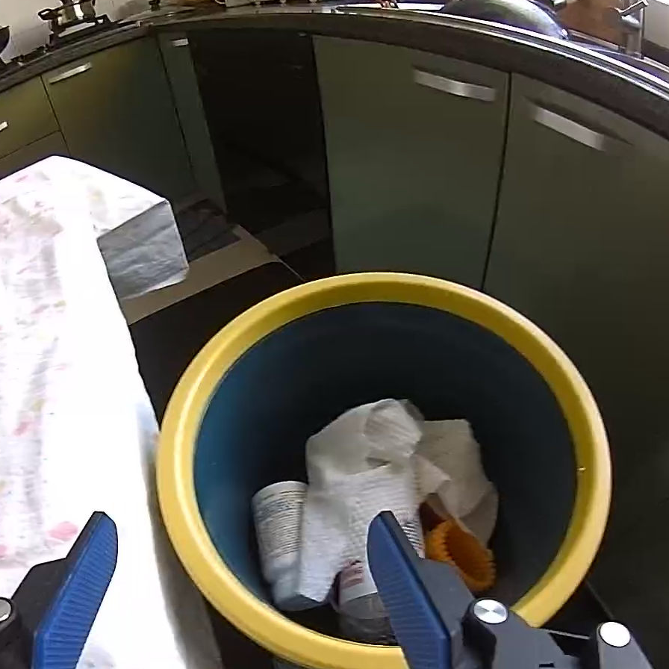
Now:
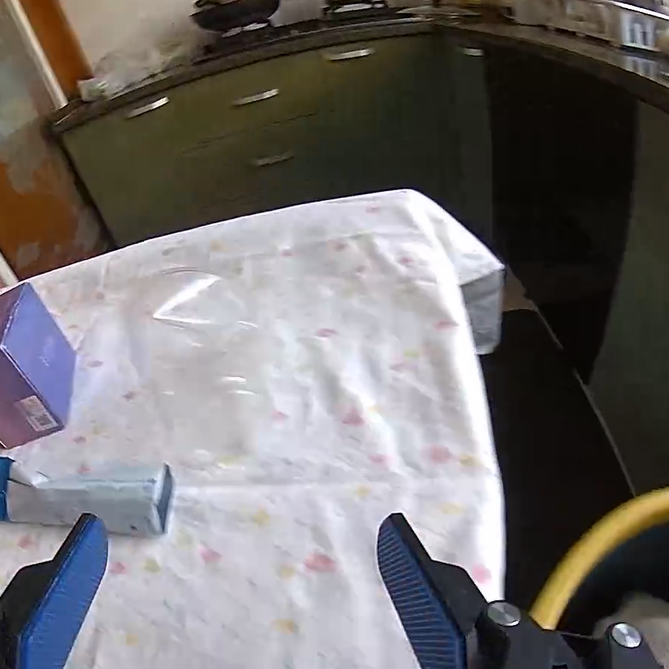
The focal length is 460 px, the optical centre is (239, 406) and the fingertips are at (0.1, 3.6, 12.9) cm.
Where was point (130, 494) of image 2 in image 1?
out of view
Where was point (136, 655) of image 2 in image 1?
out of view
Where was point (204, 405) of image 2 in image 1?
out of view
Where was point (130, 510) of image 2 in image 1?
out of view
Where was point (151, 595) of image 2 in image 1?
out of view
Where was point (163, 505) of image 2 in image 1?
out of view
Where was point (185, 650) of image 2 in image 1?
out of view
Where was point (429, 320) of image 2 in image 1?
[47, 234]
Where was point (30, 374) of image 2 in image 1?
out of view
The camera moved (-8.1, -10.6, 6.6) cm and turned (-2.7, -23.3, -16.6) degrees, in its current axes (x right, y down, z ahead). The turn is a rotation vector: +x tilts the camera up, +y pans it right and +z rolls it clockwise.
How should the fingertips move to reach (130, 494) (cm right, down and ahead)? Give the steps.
In image 1: out of view, so can't triangulate
Estimated depth ≈ 20.7 cm
Right of the camera ≈ -5.1 cm
Down from the camera ≈ 4.1 cm
From the fingertips = (right, down, depth) - fingertips = (-5.1, 4.1, 20.7) - (0.1, 3.6, 12.9) = (-5.2, 0.5, 7.8) cm
If I closed now, would that point be between the fingertips? no
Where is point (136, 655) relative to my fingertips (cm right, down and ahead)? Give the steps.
In image 1: out of view, so can't triangulate
Estimated depth ≈ 17.7 cm
Right of the camera ≈ -4.6 cm
Down from the camera ≈ 10.9 cm
From the fingertips = (right, down, depth) - fingertips = (-4.6, 10.9, 17.7) - (0.1, 3.6, 12.9) = (-4.7, 7.3, 4.8) cm
If I closed now, would that point be between the fingertips? no
